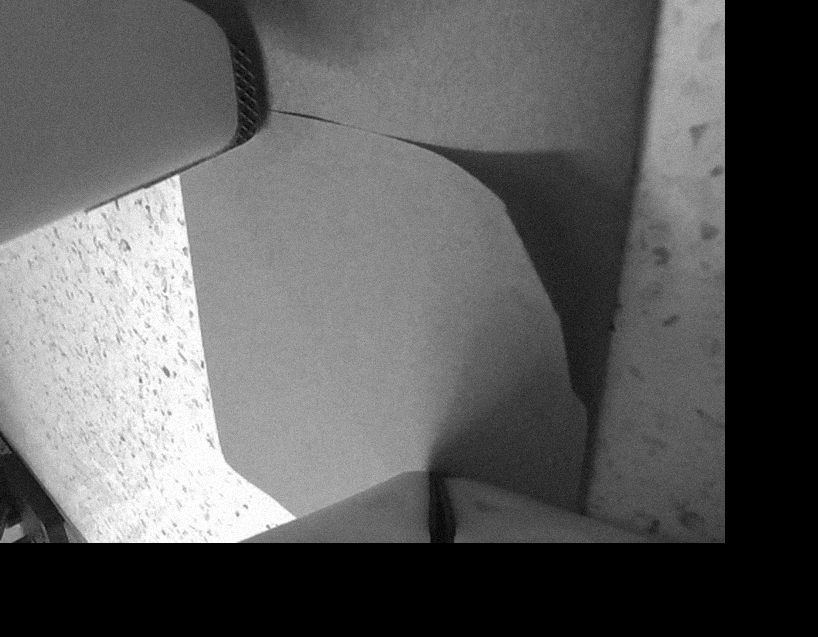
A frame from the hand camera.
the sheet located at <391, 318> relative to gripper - left by 0.8 cm, then up by 3.0 cm, then forward by 0.9 cm
